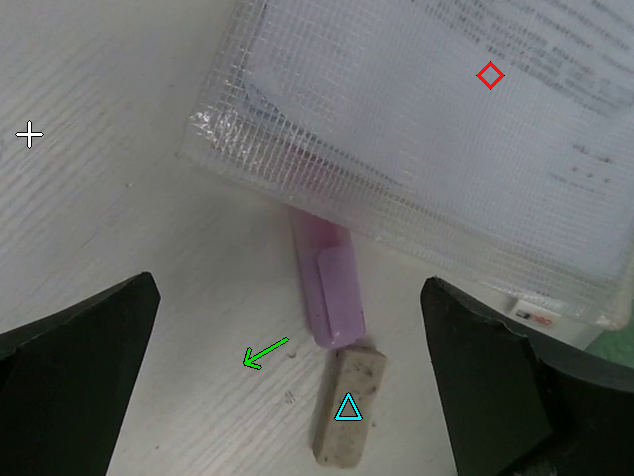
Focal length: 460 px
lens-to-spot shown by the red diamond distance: 21.2 centimeters
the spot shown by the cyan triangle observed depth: 20.4 centimeters
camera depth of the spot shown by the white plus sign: 16.8 centimeters
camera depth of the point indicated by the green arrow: 20.1 centimeters
